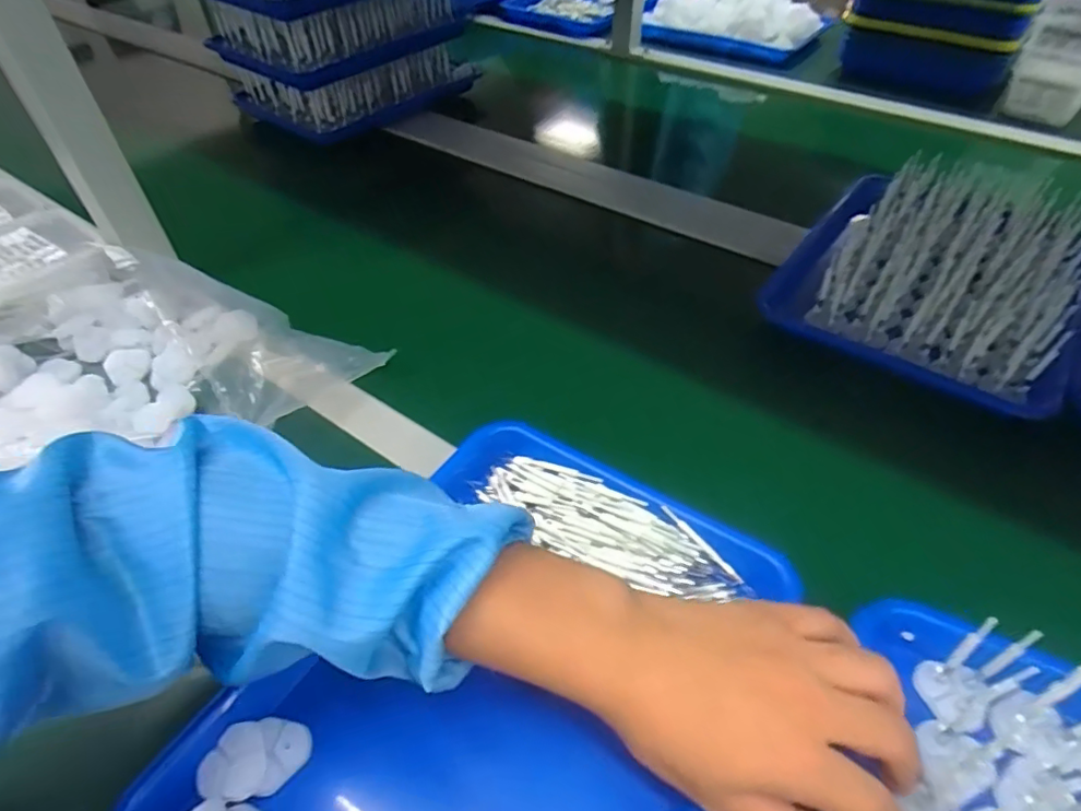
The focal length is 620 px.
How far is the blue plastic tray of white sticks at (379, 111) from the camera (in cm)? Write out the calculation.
Endpoints: (234, 103), (478, 76)
Actual size ~ 35.9 cm
Size in the image = sqrt((478 - 234)**2 + (103 - 76)**2) = 245 px
Depth = focal length * actual size / size in the image = 620 * 35.9 / 245 = 90.8 cm
